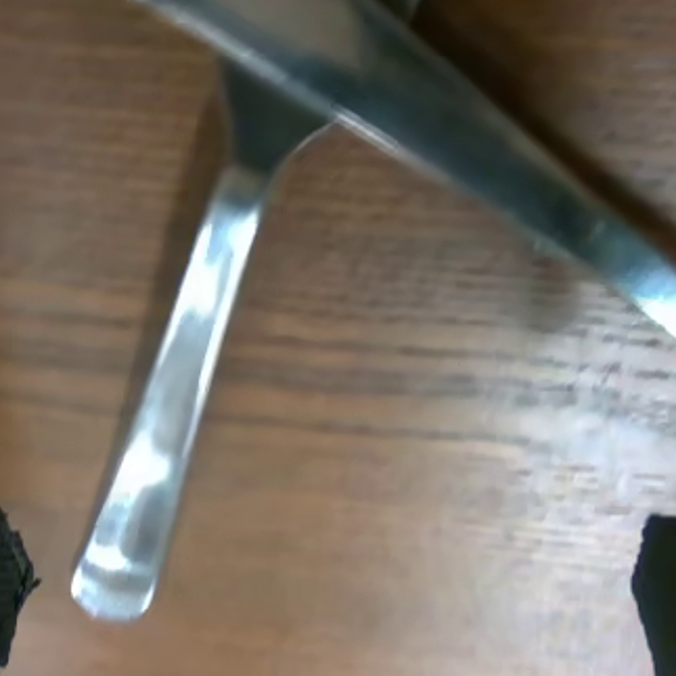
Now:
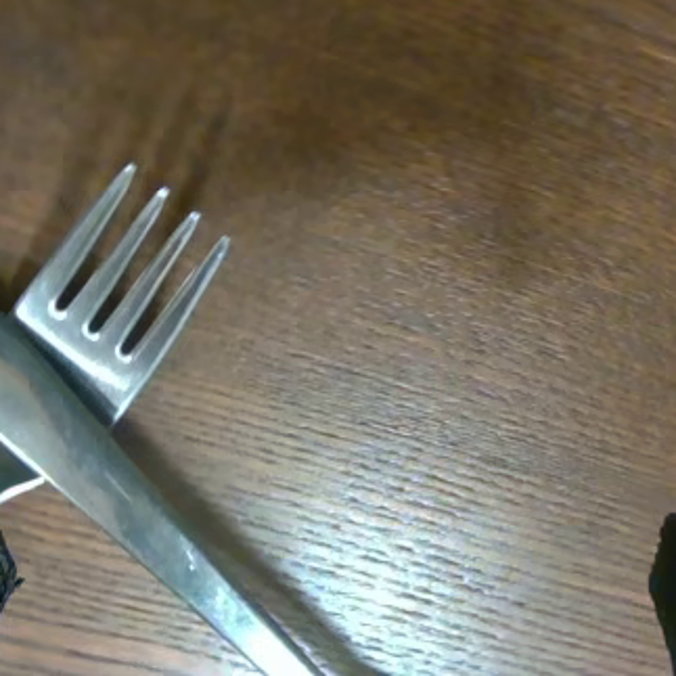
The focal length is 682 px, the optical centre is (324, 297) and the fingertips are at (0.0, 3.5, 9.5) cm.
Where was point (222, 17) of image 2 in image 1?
out of view
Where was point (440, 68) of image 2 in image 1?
out of view
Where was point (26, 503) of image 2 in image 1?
[315, 171]
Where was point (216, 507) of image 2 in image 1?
[564, 124]
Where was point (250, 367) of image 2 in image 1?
out of view
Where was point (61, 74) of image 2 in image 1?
out of view
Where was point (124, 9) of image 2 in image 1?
out of view
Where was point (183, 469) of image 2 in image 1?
[515, 75]
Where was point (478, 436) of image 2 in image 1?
out of view
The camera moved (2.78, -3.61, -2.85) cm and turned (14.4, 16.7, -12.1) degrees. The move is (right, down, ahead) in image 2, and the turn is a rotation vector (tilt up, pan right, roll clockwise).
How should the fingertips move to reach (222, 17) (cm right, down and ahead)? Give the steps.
In image 1: out of view, so can't triangulate
Depth by eye ~ 11.3 cm
Right of the camera = (x - centre x) * depth / focal length = (222 - 324) * 11.3 / 682 = -1.7 cm
Down from the camera = (y - centre y) * depth / focal length = (17 - 297) * 11.3 / 682 = -4.6 cm
Offset = (right, down, depth) - fingertips = (-1.7, -4.6, 11.3) - (0.0, 3.5, 9.5) = (-1.7, -8.1, 1.8) cm
If I closed now, would that point be between the fingertips? no
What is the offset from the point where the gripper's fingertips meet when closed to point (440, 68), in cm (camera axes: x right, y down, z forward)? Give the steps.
In image 1: out of view, so can't triangulate
Depth by eye ~ 11.8 cm
Right of the camera = (x - centre x) * depth / focal length = (440 - 324) * 11.8 / 682 = 2.0 cm
Down from the camera = (y - centre y) * depth / focal length = (68 - 297) * 11.8 / 682 = -4.0 cm
Offset = (right, down, depth) - fingertips = (2.0, -4.0, 11.8) - (0.0, 3.5, 9.5) = (2.0, -7.5, 2.3) cm
If I closed now, would that point be between the fingertips? no
